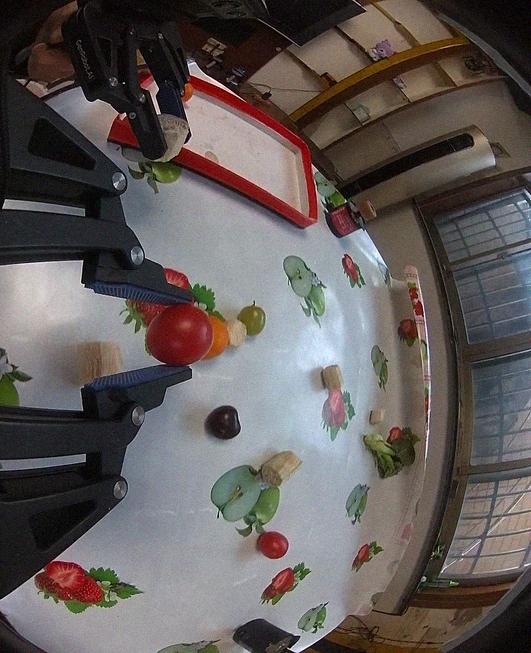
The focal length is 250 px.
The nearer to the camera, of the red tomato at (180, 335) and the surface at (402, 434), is the red tomato at (180, 335).
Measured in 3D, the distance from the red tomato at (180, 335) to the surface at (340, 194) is 0.496 m.
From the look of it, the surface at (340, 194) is 0.445 m from the camera.
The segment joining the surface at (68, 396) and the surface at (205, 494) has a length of 0.136 m.
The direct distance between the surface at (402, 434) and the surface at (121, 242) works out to 0.577 m.
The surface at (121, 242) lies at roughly 0.070 m from the camera.
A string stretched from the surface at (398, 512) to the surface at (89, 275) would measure 0.611 m.
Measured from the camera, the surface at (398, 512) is 0.357 m away.
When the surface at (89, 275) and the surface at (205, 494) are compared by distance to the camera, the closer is the surface at (89, 275).
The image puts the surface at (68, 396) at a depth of 0.134 m.
